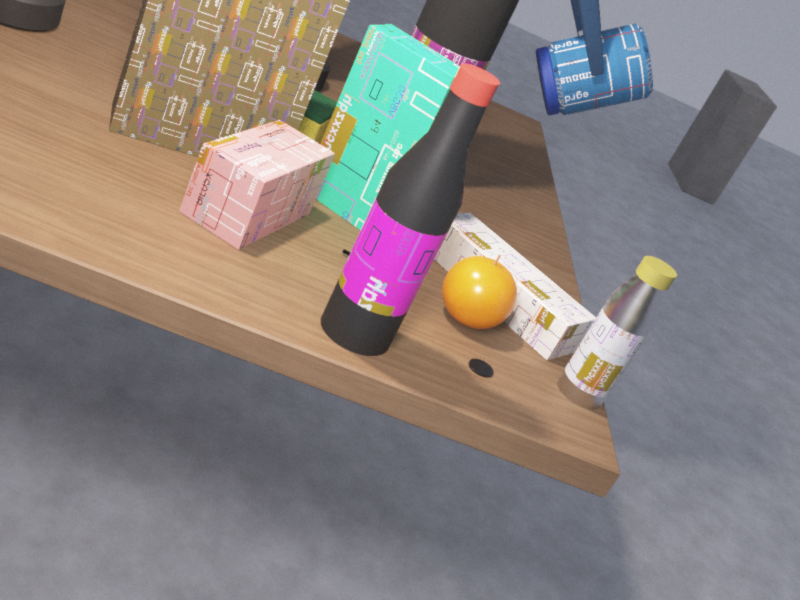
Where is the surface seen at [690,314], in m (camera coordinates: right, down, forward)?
(0.858, 0.043, 2.934)

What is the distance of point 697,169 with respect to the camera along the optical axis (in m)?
3.937

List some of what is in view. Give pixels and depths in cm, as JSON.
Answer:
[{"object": "box", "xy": [536, 294], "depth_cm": 90.0}]

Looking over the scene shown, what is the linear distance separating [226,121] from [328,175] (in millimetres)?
108

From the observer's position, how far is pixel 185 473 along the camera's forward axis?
1531 millimetres

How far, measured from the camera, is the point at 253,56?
0.895m

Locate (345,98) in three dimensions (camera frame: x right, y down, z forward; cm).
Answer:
(-5.1, -18.8, 92.6)

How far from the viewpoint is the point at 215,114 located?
919 mm

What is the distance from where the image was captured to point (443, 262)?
96.0 cm

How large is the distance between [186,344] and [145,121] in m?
0.937

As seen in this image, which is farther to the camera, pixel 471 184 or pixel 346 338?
pixel 471 184

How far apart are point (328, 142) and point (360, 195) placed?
5.9cm

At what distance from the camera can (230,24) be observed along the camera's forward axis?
2.869ft

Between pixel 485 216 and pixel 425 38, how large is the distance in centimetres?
20.9

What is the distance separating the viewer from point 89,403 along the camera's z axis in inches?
61.85

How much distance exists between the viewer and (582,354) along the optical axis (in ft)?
2.754

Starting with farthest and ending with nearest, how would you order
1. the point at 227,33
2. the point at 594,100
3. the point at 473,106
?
1. the point at 594,100
2. the point at 227,33
3. the point at 473,106

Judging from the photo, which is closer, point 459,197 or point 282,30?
point 459,197
